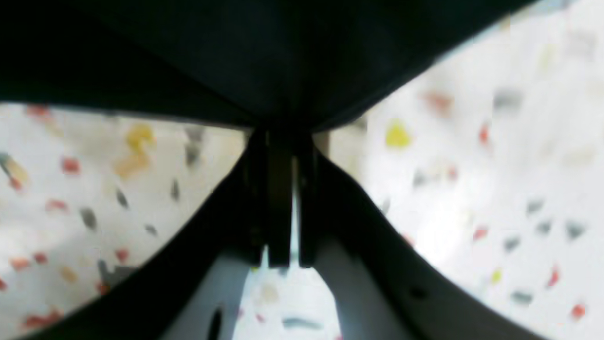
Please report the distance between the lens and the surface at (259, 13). ~0.112 metres.
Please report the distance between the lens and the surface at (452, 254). ~0.140 metres.
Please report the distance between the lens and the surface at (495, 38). ~0.115 metres.
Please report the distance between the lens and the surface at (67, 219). ~0.141 metres.
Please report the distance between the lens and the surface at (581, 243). ~0.137 metres.
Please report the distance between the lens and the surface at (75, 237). ~0.143 metres.
